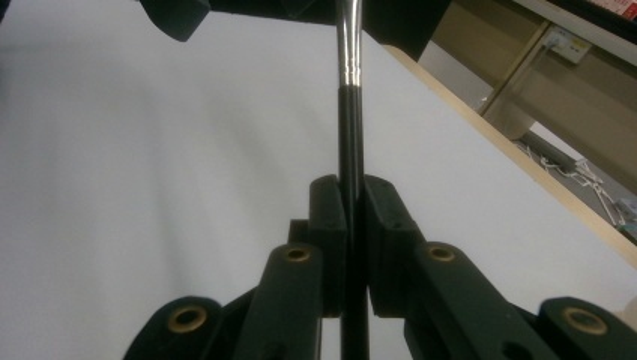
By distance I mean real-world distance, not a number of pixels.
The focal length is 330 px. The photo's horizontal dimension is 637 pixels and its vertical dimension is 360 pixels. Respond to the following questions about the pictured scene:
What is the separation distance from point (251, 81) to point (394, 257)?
0.324m

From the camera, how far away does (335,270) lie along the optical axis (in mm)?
73

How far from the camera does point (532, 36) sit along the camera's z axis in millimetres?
1343

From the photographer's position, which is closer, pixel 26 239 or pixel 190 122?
pixel 26 239

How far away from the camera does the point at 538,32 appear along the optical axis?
1.322 meters

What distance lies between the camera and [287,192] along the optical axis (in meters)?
0.256

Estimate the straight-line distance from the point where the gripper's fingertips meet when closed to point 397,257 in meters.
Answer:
0.042

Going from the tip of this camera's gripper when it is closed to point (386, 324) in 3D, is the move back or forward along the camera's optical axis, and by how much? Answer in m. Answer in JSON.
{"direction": "forward", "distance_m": 0.090}

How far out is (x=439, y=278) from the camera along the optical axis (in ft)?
0.197

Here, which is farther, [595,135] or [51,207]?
[595,135]

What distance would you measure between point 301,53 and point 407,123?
0.177 metres

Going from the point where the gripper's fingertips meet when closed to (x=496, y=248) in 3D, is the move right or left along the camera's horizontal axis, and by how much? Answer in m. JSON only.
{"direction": "right", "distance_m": 0.146}

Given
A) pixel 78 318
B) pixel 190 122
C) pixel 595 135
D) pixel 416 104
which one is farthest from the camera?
pixel 595 135

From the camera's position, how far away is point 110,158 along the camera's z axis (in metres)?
0.230

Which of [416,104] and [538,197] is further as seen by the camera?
[416,104]

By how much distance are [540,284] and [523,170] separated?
0.662 ft

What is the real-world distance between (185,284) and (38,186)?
112 millimetres

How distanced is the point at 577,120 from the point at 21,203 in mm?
1599

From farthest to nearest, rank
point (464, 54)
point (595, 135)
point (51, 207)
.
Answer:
point (464, 54) → point (595, 135) → point (51, 207)

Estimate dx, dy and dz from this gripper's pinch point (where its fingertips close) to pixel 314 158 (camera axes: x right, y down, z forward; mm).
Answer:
(-12, -26, 183)

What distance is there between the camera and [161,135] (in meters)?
0.260

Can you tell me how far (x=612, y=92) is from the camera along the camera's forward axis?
45.31 inches

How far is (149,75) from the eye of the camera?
310 millimetres

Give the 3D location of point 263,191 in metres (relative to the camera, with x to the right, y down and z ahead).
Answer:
(-0.042, 0.009, 0.251)

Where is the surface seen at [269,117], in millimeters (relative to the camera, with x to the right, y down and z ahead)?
(-47, -61, 320)

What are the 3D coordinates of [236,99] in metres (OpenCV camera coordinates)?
(-0.081, -0.080, 0.325)

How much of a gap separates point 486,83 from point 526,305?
5.208ft
